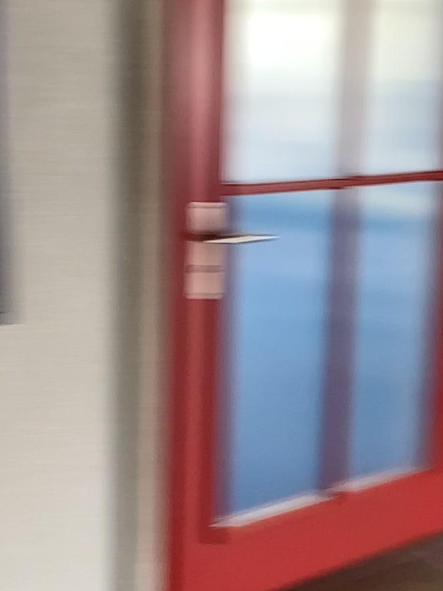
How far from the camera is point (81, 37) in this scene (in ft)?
7.24

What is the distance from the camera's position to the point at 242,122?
2566mm

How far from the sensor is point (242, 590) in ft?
9.31

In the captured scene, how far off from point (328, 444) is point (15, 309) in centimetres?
108

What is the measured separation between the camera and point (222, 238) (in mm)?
2597

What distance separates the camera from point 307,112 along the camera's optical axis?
2.66 metres

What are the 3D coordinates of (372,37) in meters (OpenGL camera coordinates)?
(0.39, 0.67, -2.74)

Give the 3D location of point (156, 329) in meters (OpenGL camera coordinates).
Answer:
(-0.15, -0.08, -2.48)

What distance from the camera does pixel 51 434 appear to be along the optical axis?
7.79 feet

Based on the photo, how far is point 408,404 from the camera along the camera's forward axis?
313 centimetres

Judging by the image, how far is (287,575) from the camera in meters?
2.94

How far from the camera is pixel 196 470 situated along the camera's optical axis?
267 cm

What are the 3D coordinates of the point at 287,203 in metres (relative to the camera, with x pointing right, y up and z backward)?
(0.17, 0.23, -2.70)
